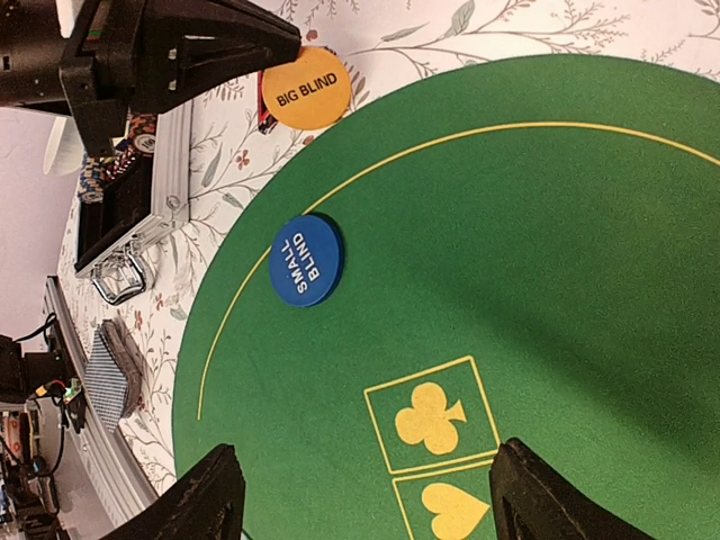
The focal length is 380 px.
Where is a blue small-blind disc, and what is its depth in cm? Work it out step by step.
Location: (306, 255)
Edge pixels: (306, 216), (306, 306)
Span in the image = 306 - 216 = 90 px
Actual span ~ 4.7 cm
Depth = focal length * actual span / span in the image = 380 * 4.7 / 90 = 19.8 cm
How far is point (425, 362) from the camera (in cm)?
15.9
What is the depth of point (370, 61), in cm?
19.3
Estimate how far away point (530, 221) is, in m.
0.14
